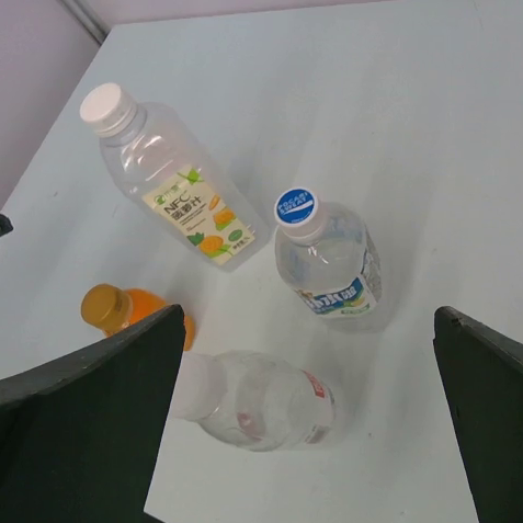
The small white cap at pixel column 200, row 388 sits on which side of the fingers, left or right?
Left
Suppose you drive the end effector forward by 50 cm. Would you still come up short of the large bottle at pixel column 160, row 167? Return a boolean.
False
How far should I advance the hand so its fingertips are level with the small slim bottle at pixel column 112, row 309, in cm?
Approx. 13.0 cm
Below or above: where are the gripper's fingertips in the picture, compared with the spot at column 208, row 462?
Above
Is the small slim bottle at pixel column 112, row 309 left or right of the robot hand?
Left
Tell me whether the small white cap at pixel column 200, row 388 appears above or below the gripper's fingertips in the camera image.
Below
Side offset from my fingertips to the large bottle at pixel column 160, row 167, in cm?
Left by 12.3 cm
